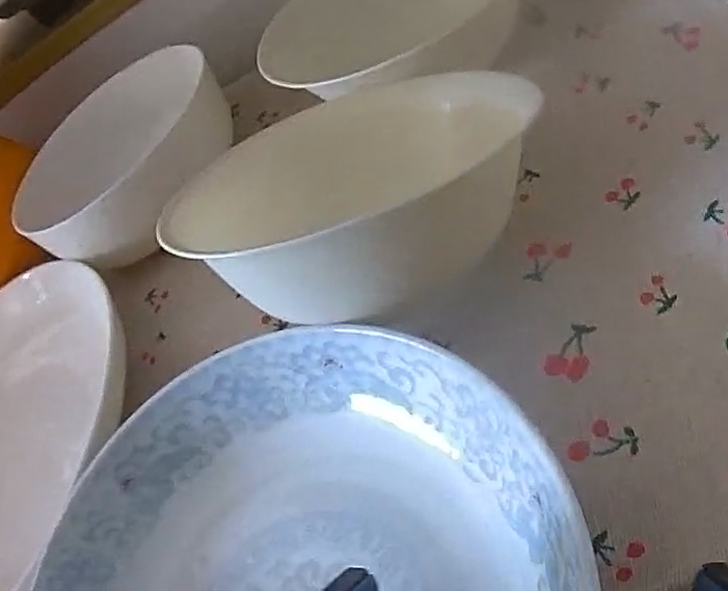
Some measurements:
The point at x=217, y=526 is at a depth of 0.22 m.
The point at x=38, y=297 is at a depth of 0.33 m.
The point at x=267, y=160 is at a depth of 0.26 m.
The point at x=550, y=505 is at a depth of 0.15 m.
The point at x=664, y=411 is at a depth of 0.18 m.
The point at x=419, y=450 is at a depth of 0.19 m.
